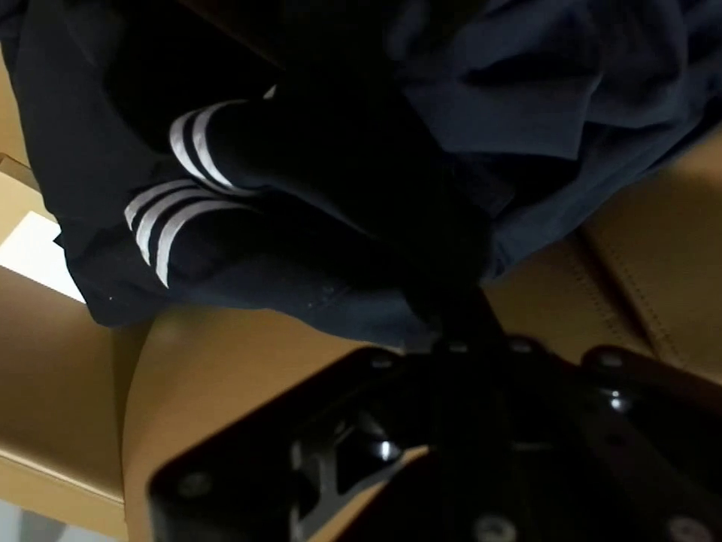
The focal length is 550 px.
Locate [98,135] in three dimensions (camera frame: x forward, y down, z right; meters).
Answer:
(0.480, -0.117, -0.228)

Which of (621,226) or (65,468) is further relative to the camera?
(65,468)

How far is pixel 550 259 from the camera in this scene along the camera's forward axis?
1.249ft

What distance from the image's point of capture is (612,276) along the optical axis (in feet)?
1.145

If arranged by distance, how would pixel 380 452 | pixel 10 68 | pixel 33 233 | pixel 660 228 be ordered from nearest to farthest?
1. pixel 380 452
2. pixel 660 228
3. pixel 10 68
4. pixel 33 233

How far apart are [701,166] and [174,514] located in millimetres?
352

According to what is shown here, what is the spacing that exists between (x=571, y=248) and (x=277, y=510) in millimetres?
329

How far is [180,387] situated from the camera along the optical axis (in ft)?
2.017

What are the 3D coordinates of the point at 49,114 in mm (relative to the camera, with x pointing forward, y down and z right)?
(470, -134, -265)

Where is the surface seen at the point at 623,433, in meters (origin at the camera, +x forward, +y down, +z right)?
(0.091, 0.027, 0.043)

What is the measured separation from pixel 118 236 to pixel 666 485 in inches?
22.47

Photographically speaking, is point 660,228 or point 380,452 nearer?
point 380,452

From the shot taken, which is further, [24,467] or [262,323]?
[24,467]

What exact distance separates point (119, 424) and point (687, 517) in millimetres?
735

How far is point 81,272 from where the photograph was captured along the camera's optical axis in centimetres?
60.3

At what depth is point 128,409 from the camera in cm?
68.2

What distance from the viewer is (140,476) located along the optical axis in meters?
0.616

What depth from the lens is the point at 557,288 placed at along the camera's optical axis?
37.1 centimetres

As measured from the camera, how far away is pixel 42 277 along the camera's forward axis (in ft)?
2.353

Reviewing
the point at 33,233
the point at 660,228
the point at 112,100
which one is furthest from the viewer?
the point at 33,233

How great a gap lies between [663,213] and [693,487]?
0.989 feet

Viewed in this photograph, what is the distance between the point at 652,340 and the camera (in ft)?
1.058

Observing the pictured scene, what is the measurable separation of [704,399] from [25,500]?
74.3 centimetres
